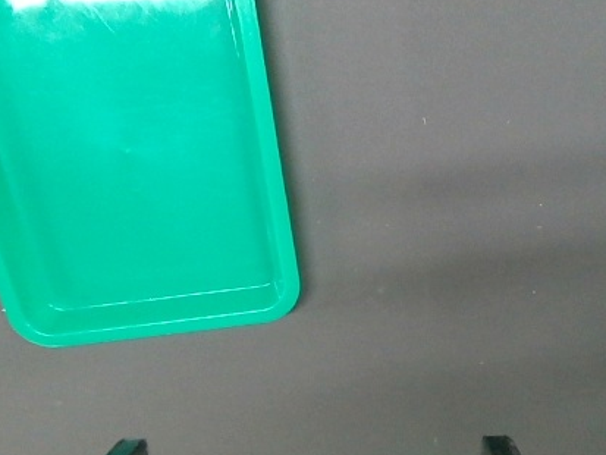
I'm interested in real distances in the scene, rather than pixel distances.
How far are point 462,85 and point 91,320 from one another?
393mm

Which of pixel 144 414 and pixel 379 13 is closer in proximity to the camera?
pixel 379 13

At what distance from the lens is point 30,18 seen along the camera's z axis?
479 millimetres

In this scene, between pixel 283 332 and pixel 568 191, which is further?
pixel 283 332

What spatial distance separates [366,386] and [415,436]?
3.27 inches

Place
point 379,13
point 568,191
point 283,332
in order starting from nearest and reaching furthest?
point 379,13 → point 568,191 → point 283,332

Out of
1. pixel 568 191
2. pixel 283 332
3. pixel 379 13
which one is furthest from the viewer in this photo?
pixel 283 332

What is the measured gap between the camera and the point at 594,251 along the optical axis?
0.514m

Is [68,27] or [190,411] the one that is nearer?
[68,27]

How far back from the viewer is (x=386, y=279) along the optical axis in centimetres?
53.2

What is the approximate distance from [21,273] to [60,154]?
11.3 centimetres

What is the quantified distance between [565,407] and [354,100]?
38.5 centimetres

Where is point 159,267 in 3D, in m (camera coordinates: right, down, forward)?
(-0.132, 0.038, 0.537)

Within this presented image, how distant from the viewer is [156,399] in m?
0.583

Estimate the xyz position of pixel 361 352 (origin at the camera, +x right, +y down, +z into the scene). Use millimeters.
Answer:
(58, 125, 557)

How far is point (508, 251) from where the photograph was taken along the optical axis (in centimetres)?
51.8

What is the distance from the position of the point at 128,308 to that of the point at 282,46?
276mm

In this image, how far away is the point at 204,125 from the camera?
496 mm

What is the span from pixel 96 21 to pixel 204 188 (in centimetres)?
15.6

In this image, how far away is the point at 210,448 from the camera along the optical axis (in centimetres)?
59.8

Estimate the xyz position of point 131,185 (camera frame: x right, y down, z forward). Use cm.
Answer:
(-14.9, -3.6, 51.5)

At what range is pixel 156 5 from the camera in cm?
47.0

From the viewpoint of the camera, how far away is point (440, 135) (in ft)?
1.609
